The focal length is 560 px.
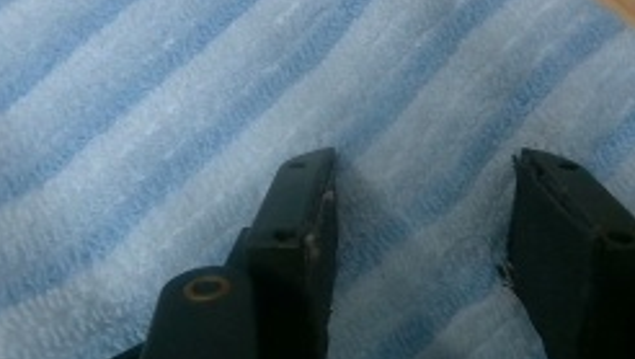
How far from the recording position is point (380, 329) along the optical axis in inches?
3.67

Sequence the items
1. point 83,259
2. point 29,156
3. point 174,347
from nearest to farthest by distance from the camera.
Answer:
1. point 174,347
2. point 83,259
3. point 29,156

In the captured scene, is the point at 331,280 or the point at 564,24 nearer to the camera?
the point at 331,280

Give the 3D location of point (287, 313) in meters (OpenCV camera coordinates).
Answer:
(-0.004, 0.018, 0.075)

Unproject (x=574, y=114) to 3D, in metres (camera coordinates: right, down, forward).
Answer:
(0.057, -0.014, 0.119)

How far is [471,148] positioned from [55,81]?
96mm

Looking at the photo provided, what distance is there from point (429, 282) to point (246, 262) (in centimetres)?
3.5

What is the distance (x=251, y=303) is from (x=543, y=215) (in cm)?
4.5

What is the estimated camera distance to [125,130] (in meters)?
0.130

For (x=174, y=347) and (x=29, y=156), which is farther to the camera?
(x=29, y=156)

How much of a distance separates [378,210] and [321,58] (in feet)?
0.150

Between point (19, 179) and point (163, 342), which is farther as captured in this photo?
point (19, 179)

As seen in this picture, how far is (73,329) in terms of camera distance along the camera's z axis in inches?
3.90

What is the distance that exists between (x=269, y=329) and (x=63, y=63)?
0.302 feet

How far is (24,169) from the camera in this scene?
0.432ft

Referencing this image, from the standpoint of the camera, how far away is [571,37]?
0.403 ft

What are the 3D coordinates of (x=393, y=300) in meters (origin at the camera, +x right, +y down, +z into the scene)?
(0.013, 0.020, 0.094)

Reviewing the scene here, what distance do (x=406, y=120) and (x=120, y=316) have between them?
0.069 metres

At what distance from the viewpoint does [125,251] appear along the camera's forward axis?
111mm

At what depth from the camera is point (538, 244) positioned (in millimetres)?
84

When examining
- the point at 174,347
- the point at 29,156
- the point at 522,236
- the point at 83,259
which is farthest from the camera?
the point at 29,156

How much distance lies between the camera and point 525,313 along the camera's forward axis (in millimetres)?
91

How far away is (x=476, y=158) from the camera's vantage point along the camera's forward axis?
4.55 inches
